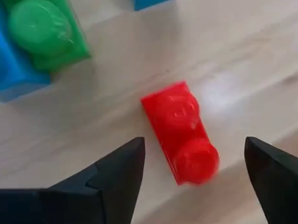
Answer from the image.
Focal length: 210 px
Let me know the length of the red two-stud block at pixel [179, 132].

5.9 cm.

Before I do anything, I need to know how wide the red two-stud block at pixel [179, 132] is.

2.8 cm.

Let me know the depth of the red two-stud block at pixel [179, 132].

12.1 cm.

